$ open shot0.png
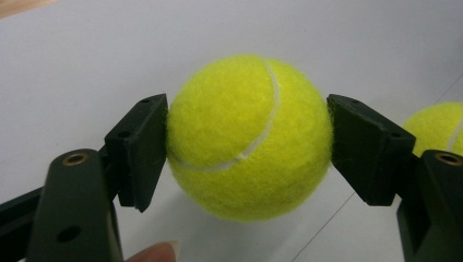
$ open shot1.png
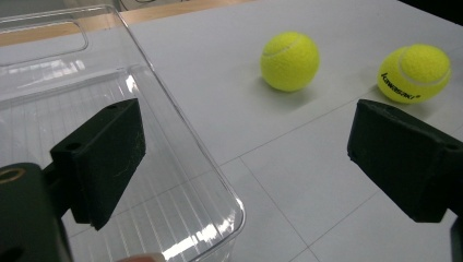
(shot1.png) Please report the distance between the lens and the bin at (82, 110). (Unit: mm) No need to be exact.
245

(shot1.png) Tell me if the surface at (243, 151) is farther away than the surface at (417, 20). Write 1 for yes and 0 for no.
0

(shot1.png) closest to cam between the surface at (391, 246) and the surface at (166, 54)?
surface at (391, 246)

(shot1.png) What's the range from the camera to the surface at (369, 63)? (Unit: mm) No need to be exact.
347

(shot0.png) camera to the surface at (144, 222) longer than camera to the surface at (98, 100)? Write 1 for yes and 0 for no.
0

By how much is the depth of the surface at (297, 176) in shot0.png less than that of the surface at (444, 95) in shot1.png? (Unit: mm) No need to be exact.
227

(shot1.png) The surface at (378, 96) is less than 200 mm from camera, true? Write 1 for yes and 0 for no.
0

